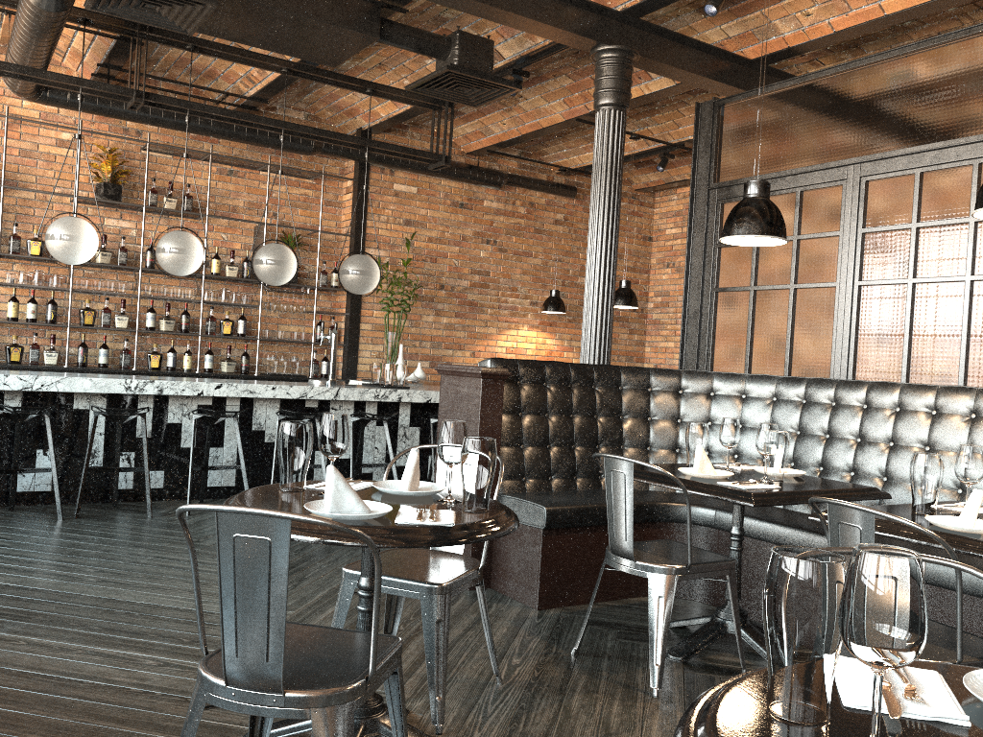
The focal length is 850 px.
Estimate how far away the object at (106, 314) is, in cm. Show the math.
Edges: (107, 297), (105, 328)
True size ≈ 28.1 cm
Size in the image = √((107 - 105)² + (328 - 297)²) = 31 px
Depth = focal length × true size / size in the image = 850 × 28.1 / 31 = 770.5 cm
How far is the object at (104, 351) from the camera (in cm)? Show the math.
Edges: (105, 335), (104, 368)
True size ≈ 30.4 cm
Size in the image = √((105 - 104)² + (368 - 335)²) = 33 px
Depth = focal length × true size / size in the image = 850 × 30.4 / 33 = 783.0 cm
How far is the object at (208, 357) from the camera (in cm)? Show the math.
Edges: (209, 342), (208, 373)
True size ≈ 30.0 cm
Size in the image = √((209 - 208)² + (373 - 342)²) = 31 px
Depth = focal length × true size / size in the image = 850 × 30.0 / 31 = 822.6 cm
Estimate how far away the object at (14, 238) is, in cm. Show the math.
Edges: (16, 222), (14, 254)
True size ≈ 28.0 cm
Size in the image = √((16 - 14)² + (254 - 222)²) = 32 px
Depth = focal length × true size / size in the image = 850 × 28.0 / 32 = 743.8 cm
